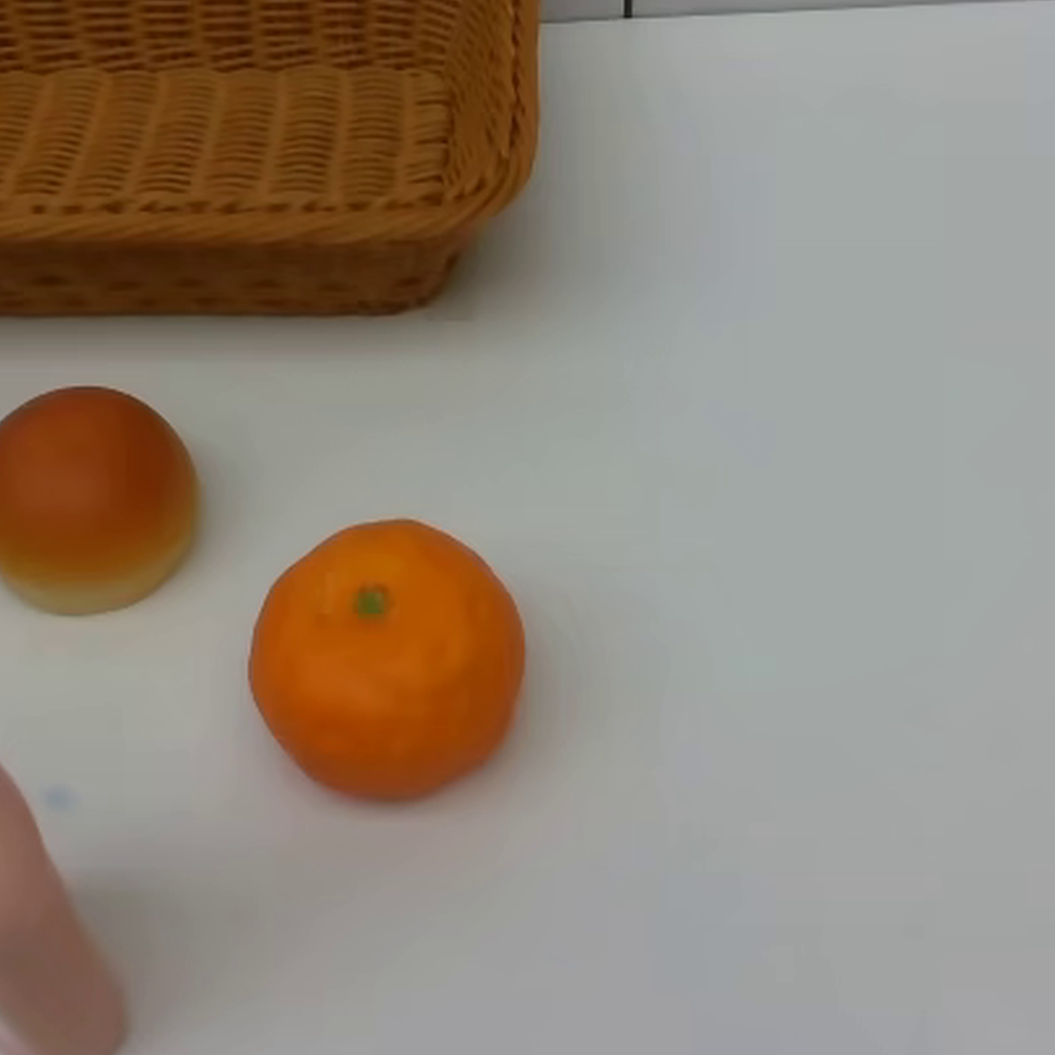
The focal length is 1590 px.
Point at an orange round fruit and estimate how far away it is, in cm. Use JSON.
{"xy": [385, 654], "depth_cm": 40.1}
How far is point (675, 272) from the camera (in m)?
0.572
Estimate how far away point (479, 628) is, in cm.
40.9
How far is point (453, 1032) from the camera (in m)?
0.389
